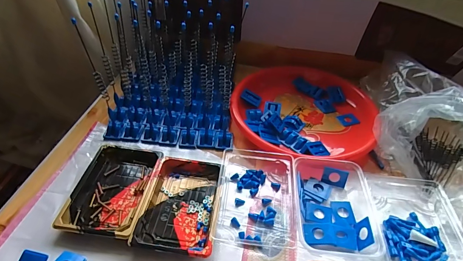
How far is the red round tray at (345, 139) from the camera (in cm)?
62.9
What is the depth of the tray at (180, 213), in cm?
45.8
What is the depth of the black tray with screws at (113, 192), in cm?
47.2
